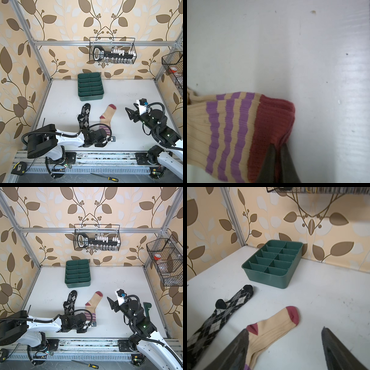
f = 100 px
(1) I need to know whether the beige ribbed sock seen at column 274, row 329 is less than 20 cm from the hand's fingertips.
Solution: nope
(2) Would you need to slide right to line up with the black-grey-white argyle sock seen at column 224, row 313?
Solution: nope
(3) Along the approach axis only, how far from the fingertips to the black-grey-white argyle sock seen at column 224, row 313? Tell me briefly.
Solution: About 23.4 cm, forward only.
